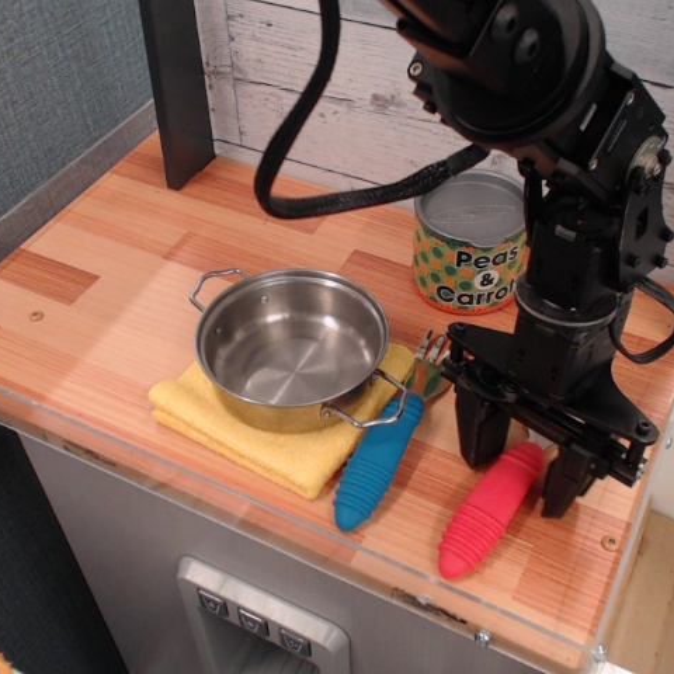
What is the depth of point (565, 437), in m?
0.37
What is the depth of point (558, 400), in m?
0.36
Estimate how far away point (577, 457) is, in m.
0.36
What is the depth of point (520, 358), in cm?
36.2
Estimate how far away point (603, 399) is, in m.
0.36
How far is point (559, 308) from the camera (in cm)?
33.5
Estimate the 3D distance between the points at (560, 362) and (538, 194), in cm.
6.9
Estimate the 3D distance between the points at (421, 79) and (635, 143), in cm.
7.5
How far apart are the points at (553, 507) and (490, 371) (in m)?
0.07
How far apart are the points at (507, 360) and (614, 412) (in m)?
0.05
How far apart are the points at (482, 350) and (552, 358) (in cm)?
4.3
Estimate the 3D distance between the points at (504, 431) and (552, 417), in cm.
4.6
